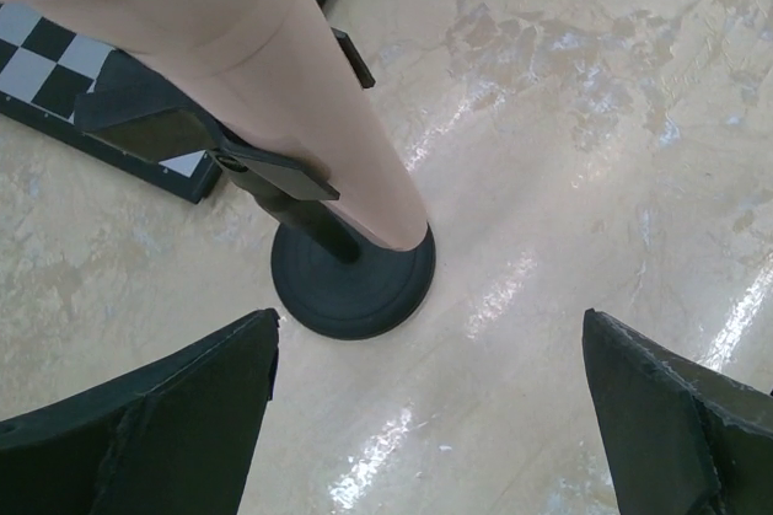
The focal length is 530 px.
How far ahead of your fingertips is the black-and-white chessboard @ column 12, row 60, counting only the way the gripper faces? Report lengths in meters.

about 0.280 meters

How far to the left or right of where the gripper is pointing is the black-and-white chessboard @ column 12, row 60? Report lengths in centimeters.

left by 32.5 centimeters

